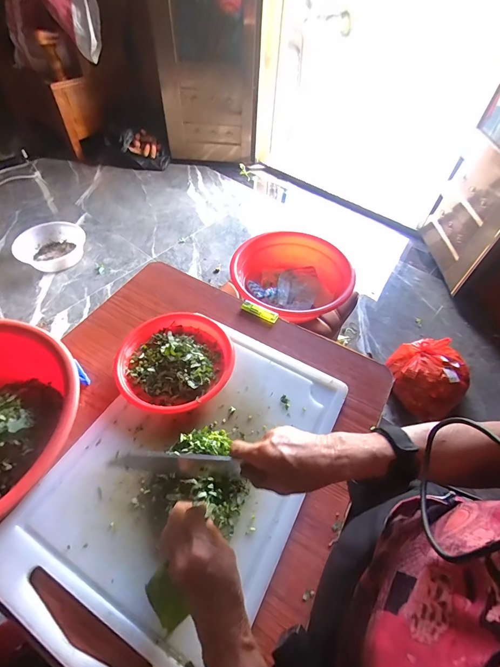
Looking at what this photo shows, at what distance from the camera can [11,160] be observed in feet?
6.956

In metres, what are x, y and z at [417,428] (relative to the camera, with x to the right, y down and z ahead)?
(0.197, 0.112, 0.375)

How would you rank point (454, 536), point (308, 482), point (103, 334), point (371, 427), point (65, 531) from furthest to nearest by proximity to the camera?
point (103, 334) → point (371, 427) → point (65, 531) → point (308, 482) → point (454, 536)

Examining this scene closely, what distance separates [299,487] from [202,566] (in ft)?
0.408

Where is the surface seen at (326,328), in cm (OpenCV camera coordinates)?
(21.5, -1.3, 89.6)

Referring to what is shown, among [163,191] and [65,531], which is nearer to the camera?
[65,531]

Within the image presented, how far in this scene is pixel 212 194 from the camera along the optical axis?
7.281ft

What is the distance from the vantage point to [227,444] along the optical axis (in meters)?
0.489

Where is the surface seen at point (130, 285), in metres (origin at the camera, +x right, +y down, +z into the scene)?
(-0.271, -0.108, 0.720)

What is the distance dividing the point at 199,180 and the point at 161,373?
213.8 cm

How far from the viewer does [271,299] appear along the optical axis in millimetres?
873

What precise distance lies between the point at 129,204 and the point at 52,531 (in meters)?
1.870

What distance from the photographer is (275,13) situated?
1582 mm

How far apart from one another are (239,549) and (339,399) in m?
0.282

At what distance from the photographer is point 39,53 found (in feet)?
5.511

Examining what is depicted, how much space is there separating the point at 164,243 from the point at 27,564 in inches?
63.85

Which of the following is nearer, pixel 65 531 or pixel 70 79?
pixel 65 531

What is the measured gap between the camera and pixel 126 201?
192.8 cm

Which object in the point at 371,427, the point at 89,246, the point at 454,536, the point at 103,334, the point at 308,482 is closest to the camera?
the point at 454,536

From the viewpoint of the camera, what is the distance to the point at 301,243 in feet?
3.281

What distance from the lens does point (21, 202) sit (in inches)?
70.45

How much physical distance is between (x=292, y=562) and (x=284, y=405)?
0.726 feet

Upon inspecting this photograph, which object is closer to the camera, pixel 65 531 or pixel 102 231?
pixel 65 531
